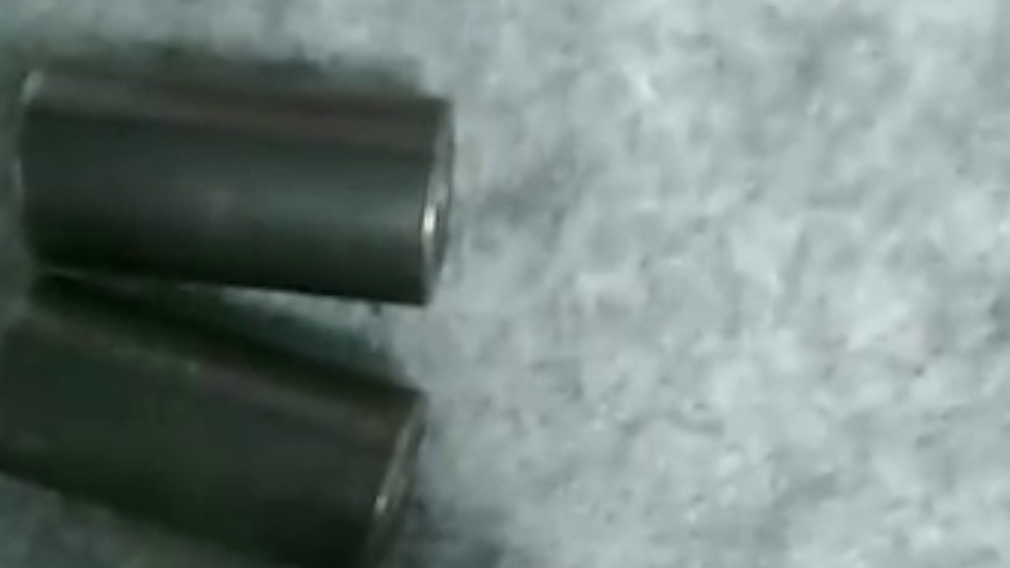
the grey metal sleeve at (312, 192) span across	15 mm
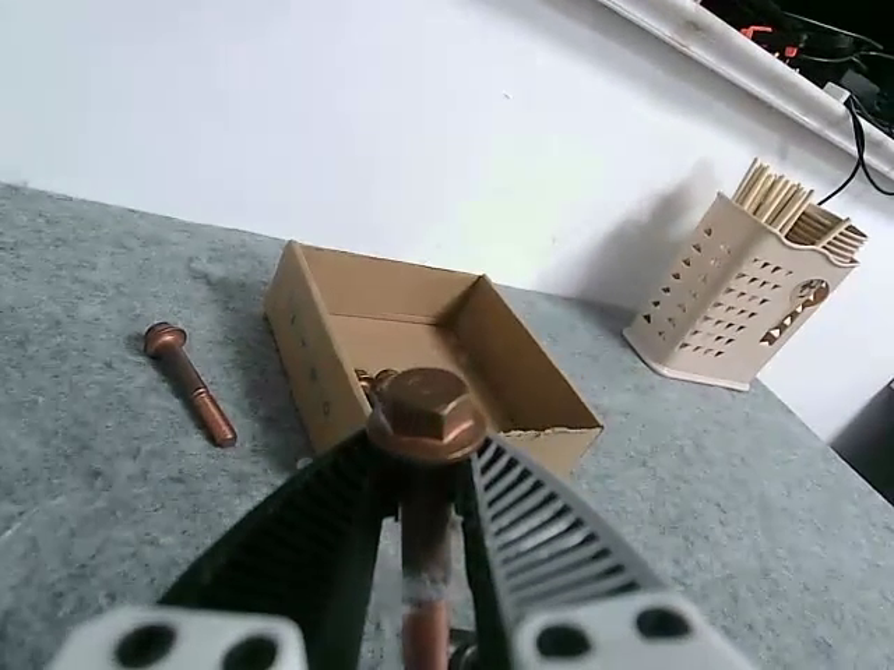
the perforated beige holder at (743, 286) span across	133 mm
